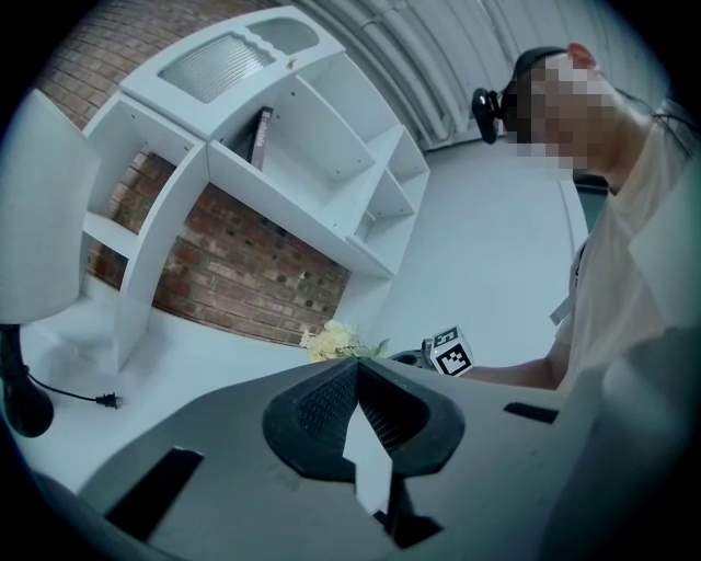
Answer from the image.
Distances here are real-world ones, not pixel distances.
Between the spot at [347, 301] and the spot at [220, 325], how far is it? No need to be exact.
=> Approx. 54 centimetres.
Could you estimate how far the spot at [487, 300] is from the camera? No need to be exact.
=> Approx. 65 centimetres.
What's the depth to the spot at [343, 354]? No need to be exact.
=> Approx. 29 centimetres.
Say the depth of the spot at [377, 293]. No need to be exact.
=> Approx. 67 centimetres.
